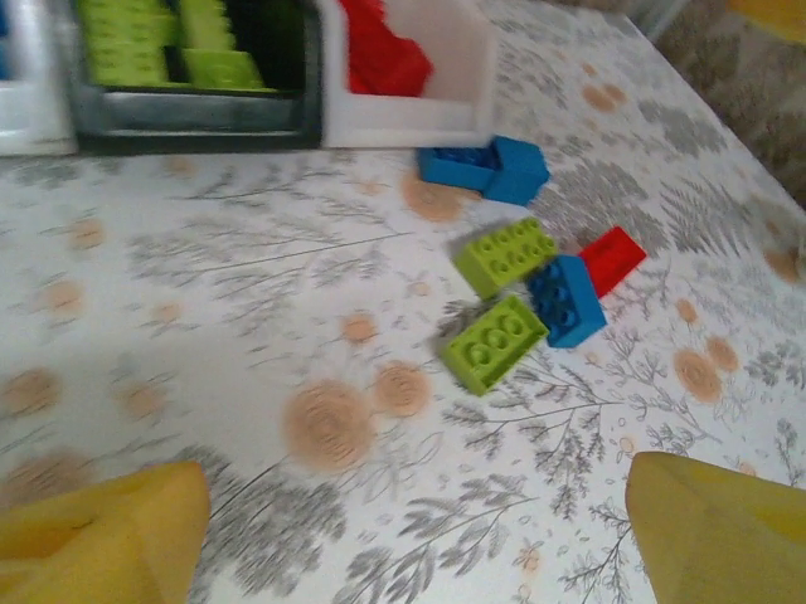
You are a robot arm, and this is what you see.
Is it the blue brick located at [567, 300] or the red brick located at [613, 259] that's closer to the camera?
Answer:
the blue brick
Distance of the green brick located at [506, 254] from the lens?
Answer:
29.6 centimeters
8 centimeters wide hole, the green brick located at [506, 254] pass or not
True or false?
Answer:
true
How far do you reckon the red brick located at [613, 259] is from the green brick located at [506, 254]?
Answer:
8.6 centimeters
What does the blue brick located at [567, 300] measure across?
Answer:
3.6 centimeters
